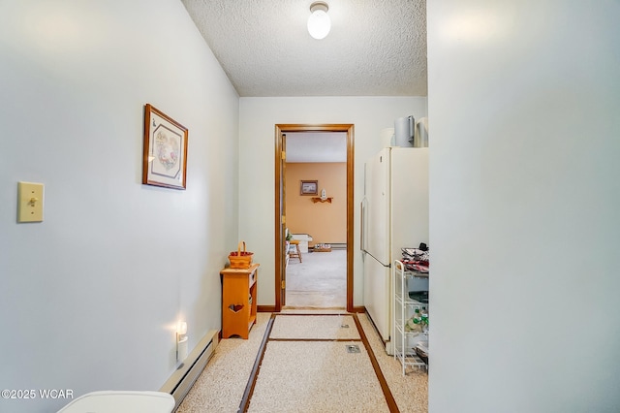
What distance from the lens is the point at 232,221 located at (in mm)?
2967

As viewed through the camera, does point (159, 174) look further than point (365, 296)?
No

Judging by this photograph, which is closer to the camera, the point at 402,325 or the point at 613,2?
the point at 613,2

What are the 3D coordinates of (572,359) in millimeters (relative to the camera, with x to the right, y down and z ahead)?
(502, 292, 510)

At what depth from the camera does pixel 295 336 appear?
2486mm

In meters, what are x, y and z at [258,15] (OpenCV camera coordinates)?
(-0.36, -1.31, 1.83)

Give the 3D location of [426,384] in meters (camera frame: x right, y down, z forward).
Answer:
(0.80, 1.21, 1.82)

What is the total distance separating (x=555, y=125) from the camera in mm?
544

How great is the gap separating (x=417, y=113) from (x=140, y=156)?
289 cm

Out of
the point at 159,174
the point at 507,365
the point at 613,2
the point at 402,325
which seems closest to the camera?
the point at 613,2

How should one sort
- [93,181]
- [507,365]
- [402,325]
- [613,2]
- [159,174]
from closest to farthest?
1. [613,2]
2. [507,365]
3. [93,181]
4. [159,174]
5. [402,325]

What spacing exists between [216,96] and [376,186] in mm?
1680

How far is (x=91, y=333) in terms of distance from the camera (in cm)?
101

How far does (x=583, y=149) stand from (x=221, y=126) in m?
2.54

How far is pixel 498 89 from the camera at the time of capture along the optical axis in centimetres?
71

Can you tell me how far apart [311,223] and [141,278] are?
21.8ft

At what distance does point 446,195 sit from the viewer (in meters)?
1.00

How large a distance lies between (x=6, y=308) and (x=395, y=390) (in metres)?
1.96

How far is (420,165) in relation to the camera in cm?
217

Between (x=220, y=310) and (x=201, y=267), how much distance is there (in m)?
0.63

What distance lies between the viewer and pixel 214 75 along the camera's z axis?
2.33 m

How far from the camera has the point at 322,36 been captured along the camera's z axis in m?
1.77

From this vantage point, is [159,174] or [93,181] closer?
[93,181]
